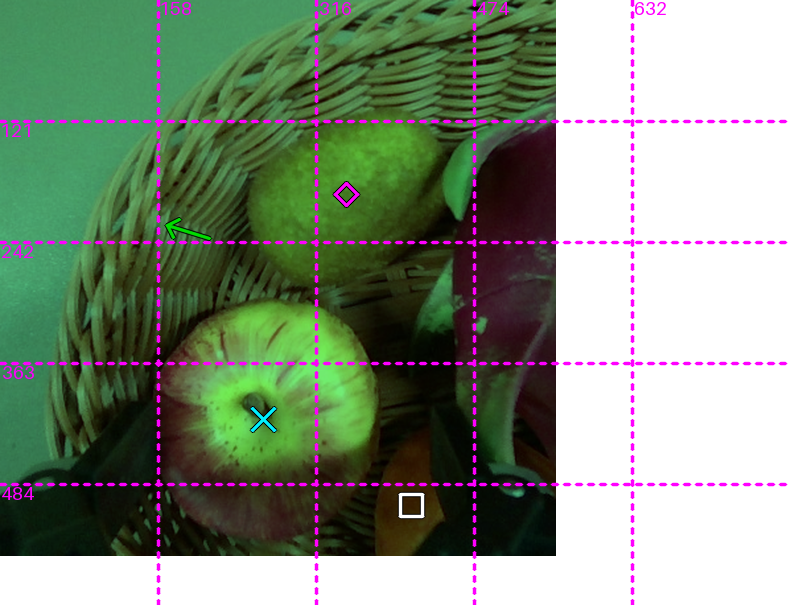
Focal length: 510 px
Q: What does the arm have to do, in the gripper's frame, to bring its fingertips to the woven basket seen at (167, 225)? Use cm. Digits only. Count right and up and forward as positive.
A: (-3.9, +6.9, -0.3)
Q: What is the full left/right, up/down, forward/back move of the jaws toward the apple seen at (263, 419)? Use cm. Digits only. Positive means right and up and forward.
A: (-0.8, +1.4, -1.7)
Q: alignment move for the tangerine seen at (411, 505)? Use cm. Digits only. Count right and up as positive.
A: (+3.6, -1.9)
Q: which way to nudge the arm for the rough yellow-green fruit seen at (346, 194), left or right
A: right
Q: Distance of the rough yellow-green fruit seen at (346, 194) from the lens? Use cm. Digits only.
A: 14.9
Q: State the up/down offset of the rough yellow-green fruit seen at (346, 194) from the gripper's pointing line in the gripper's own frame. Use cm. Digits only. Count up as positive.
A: +7.8
